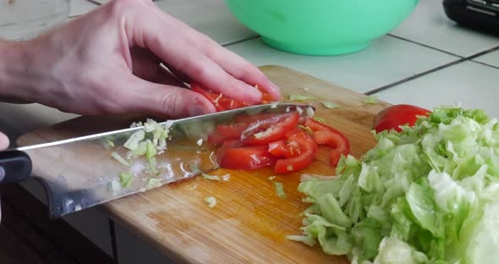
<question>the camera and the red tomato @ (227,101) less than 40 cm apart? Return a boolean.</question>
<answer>false</answer>
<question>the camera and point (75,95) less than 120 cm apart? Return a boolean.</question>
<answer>true</answer>
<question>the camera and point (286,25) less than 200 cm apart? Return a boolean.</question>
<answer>true</answer>
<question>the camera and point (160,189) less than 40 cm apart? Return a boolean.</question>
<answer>false</answer>
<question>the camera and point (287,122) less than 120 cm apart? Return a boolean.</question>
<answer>true</answer>
